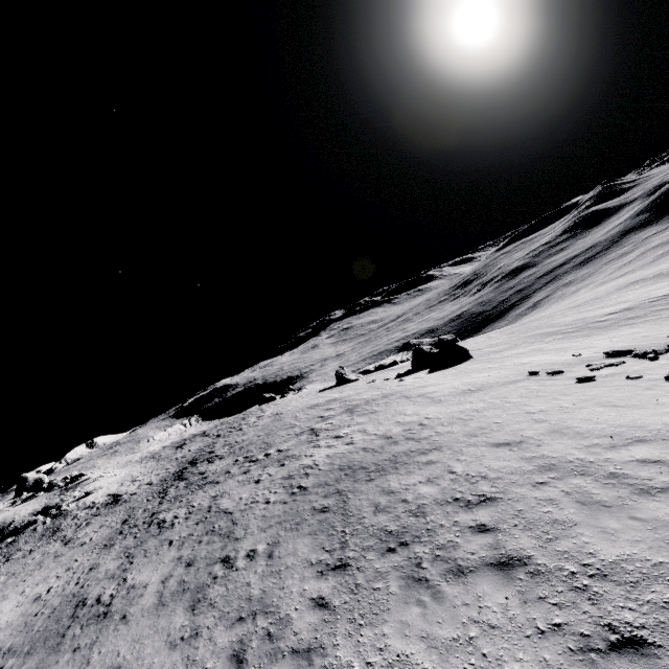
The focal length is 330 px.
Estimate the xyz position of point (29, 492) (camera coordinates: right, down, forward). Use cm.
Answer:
(-4096, 2129, 4497)

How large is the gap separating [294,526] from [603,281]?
9232cm

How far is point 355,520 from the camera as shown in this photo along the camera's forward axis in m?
10.3

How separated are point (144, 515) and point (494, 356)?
30.7m

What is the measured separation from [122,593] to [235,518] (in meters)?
4.64

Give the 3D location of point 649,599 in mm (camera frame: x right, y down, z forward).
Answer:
(4612, 3877, 4895)

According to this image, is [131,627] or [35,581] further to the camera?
[35,581]

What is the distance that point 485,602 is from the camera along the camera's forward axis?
5.95 metres

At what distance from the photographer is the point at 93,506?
1335 inches

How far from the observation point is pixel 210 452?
109 ft

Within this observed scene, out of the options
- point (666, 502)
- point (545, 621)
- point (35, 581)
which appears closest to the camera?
point (545, 621)

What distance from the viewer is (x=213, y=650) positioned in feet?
25.3

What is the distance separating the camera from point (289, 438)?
23750 millimetres

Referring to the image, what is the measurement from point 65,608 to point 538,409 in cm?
2124

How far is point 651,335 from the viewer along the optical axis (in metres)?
22.9

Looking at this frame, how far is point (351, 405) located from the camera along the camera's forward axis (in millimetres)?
26219

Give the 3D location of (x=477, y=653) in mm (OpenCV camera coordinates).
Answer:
(2213, 4952, 5188)

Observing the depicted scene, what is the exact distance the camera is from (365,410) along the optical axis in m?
22.8

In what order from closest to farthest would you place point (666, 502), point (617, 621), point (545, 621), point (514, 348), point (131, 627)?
point (617, 621)
point (545, 621)
point (666, 502)
point (131, 627)
point (514, 348)

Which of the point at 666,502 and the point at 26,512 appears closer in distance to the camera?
the point at 666,502

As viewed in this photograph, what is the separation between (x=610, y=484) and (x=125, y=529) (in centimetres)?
2612

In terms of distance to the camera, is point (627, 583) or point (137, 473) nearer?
point (627, 583)

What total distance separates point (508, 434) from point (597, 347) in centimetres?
1686
